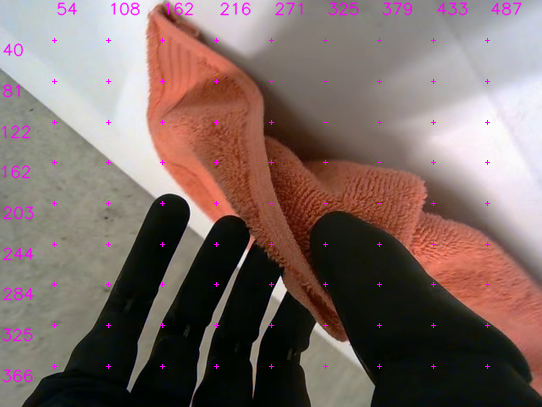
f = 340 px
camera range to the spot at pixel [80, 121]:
46.9 cm
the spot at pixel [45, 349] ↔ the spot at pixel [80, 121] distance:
33.9 cm
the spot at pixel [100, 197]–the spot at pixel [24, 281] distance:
16.1 cm
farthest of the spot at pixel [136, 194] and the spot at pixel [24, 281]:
The spot at pixel [136, 194]
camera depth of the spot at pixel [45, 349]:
49.0 cm
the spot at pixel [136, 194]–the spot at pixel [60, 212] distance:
11.7 cm
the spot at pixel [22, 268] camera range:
48.4 cm
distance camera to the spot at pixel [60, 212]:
51.5 cm
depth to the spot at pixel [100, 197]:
54.8 cm
